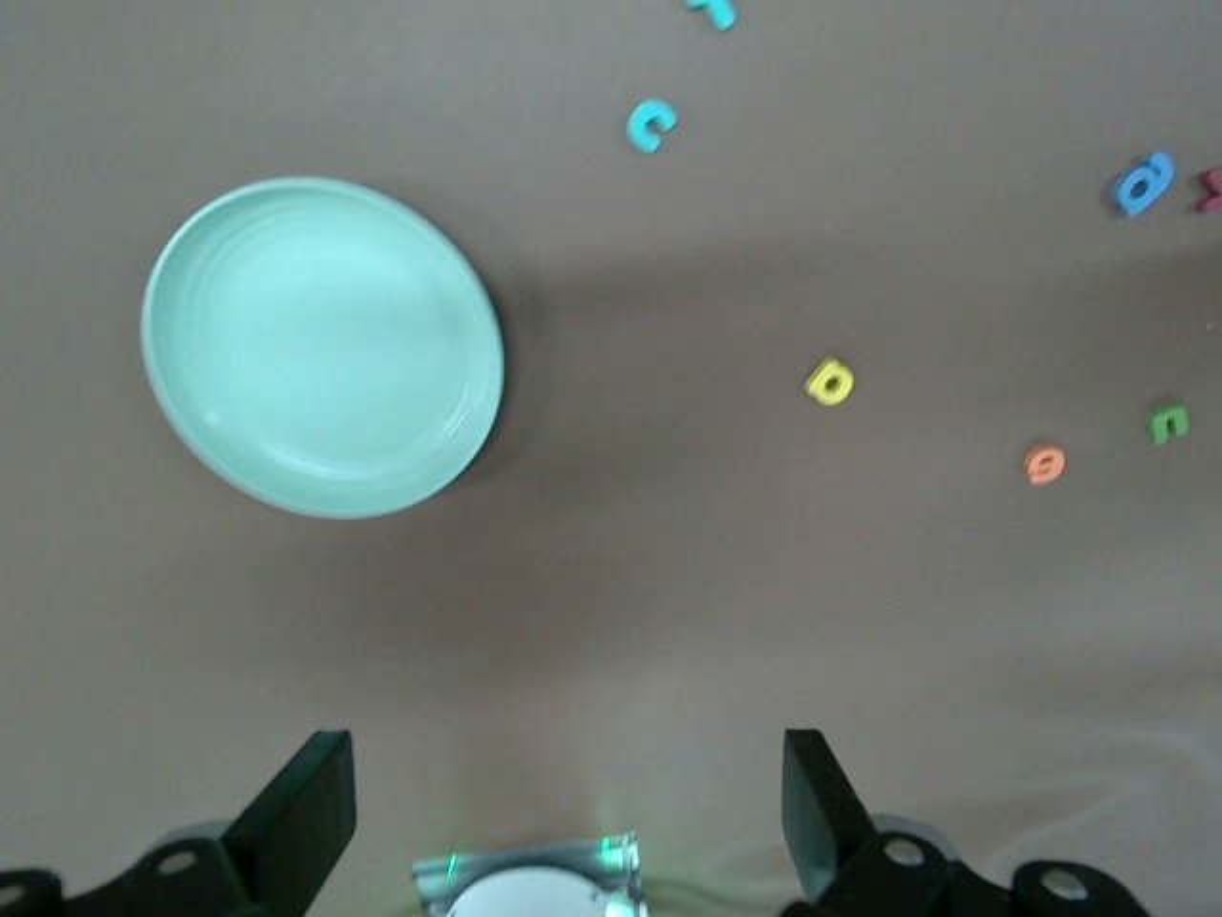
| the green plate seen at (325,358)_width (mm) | 197 |
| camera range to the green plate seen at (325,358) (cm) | 44 |
